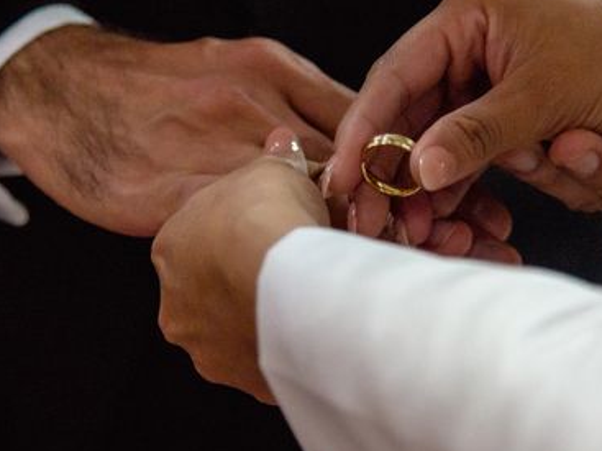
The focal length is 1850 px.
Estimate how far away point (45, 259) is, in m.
0.740
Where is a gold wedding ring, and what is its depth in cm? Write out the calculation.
Position in the image: (378, 181)
Endpoints: (383, 133), (391, 195)
Span in pixels = sqrt((391 - 383)**2 + (195 - 133)**2) = 63 px
True span ~ 2.2 cm
Depth = focal length * true span / span in pixels = 1850 * 2.2 / 63 = 64.6 cm
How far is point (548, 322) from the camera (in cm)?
45.5
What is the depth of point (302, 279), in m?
0.486
